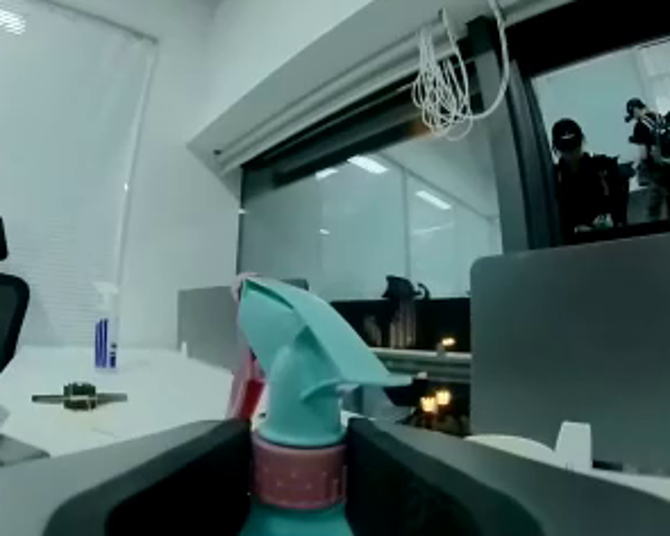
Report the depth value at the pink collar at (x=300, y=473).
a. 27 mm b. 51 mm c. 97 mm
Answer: c. 97 mm
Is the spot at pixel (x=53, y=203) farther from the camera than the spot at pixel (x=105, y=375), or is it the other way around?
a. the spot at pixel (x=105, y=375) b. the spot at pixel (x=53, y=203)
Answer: b. the spot at pixel (x=53, y=203)
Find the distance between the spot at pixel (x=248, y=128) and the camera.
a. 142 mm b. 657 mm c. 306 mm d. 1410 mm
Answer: d. 1410 mm
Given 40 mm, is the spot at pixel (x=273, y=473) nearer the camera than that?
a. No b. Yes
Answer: a. No
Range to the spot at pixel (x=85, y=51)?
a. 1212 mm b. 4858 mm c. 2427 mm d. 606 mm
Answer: a. 1212 mm
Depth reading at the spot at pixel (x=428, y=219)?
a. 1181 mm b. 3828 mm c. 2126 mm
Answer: a. 1181 mm
